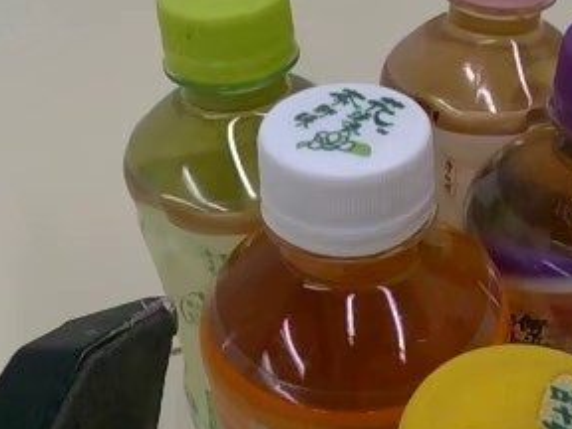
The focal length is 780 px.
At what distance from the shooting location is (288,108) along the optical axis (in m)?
0.135

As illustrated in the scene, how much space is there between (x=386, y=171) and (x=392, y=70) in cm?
11.0

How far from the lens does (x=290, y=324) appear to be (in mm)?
141

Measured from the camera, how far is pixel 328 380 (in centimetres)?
13.7

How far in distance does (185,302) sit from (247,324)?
68 mm

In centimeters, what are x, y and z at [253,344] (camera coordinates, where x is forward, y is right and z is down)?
(14.4, -0.6, 2.4)

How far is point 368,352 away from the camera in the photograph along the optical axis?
13.7 cm

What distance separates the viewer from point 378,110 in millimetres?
132

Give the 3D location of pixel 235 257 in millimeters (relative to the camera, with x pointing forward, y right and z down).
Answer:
(161, -10, 9)

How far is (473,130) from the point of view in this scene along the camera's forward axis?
0.204 metres

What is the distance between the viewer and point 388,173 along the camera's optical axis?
0.121 m

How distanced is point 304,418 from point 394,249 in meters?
0.034

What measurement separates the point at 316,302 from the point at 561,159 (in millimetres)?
63

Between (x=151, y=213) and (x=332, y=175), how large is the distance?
8.5 centimetres

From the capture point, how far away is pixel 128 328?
0.288 feet

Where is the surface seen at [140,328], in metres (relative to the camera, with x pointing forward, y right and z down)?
(0.090, -0.016, 0.013)

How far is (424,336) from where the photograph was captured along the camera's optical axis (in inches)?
5.43
